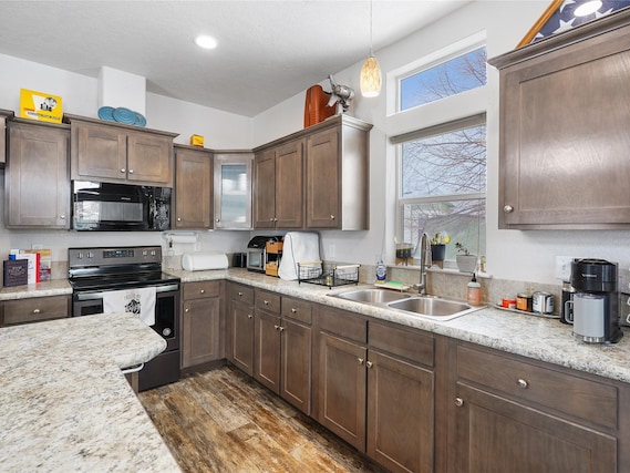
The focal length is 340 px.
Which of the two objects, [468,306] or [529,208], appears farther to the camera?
[468,306]

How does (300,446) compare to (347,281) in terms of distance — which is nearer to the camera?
(300,446)

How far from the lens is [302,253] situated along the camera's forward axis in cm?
314

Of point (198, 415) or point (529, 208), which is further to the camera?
point (198, 415)

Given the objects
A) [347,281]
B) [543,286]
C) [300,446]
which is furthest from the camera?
[347,281]

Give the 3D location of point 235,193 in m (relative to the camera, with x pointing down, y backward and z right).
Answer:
(-0.48, -3.83, -0.89)

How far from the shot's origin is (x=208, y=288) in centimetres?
333

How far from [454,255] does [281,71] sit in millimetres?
2264

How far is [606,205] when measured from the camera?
4.65 feet

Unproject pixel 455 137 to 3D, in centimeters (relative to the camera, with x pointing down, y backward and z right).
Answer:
(-69, -238, 99)

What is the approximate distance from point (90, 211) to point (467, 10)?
3.29 m

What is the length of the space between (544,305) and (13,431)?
6.80ft

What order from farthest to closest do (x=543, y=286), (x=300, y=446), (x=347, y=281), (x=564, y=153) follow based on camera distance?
1. (x=347, y=281)
2. (x=300, y=446)
3. (x=543, y=286)
4. (x=564, y=153)

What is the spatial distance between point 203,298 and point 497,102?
9.46 feet

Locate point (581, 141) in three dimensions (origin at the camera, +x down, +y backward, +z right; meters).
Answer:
(-0.42, -1.48, 1.17)

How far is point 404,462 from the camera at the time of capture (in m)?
1.76

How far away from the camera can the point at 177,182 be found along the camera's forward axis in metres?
3.54

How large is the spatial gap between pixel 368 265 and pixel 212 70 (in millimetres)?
2297

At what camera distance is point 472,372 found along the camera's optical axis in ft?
4.92

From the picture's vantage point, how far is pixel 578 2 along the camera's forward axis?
1707 mm

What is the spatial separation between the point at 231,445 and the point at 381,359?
117 cm

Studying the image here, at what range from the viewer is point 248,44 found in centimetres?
273

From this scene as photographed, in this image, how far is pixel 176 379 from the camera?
3089 millimetres
